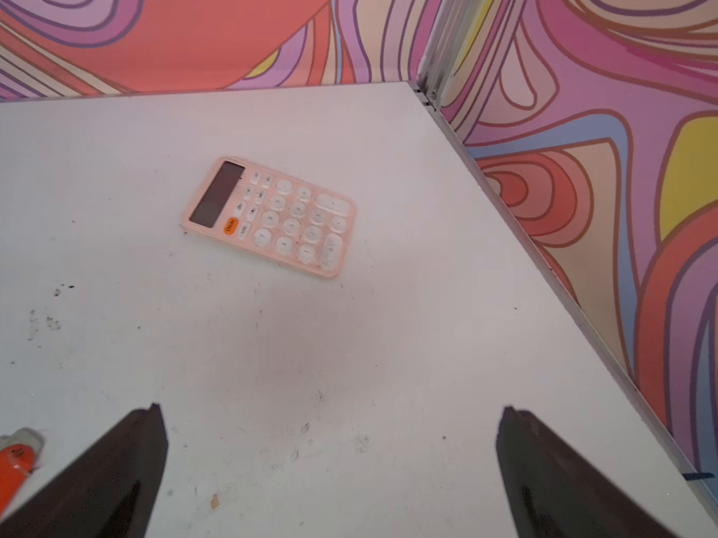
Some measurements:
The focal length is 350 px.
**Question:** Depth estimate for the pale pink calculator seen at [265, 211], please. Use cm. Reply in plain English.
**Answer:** The pale pink calculator seen at [265, 211] is at a depth of 31.5 centimeters.

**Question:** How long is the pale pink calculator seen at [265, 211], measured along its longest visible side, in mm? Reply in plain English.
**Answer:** Taking its longest dimension, the pale pink calculator seen at [265, 211] measures about 141 millimeters.

